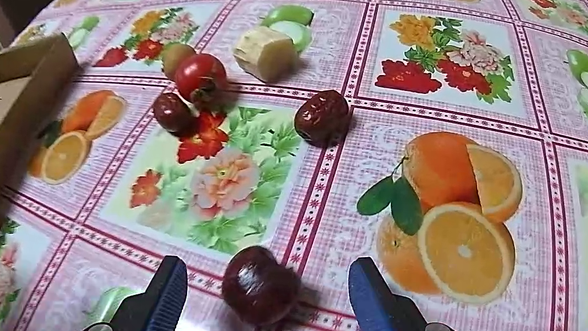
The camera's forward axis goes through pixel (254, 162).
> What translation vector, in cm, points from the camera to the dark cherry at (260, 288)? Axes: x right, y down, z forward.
(-0.2, 4.1, 12.0)
